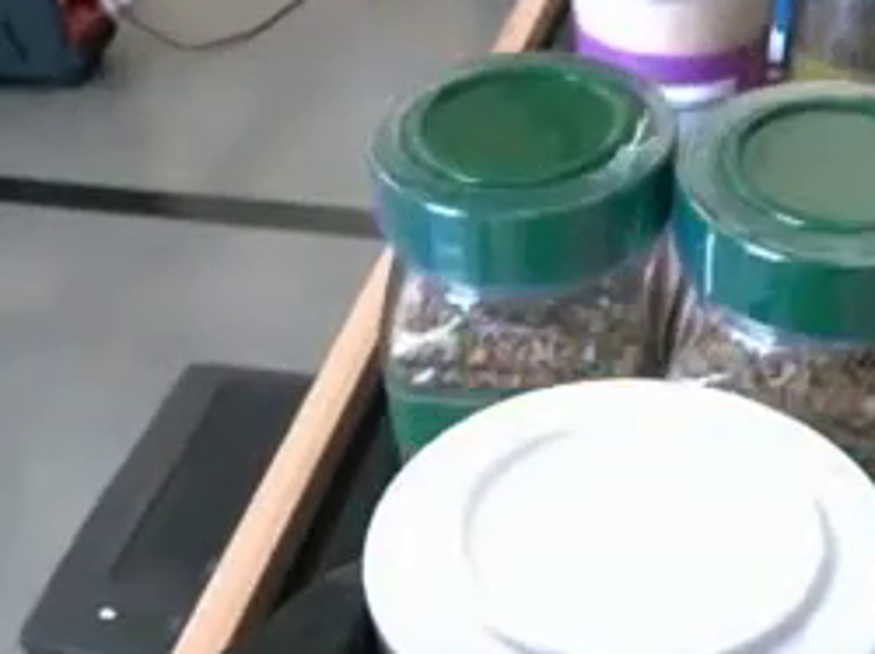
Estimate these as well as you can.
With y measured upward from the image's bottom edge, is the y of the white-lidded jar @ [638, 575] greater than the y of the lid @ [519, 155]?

no

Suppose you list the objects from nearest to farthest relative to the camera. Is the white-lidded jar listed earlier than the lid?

yes

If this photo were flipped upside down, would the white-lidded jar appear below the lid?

no

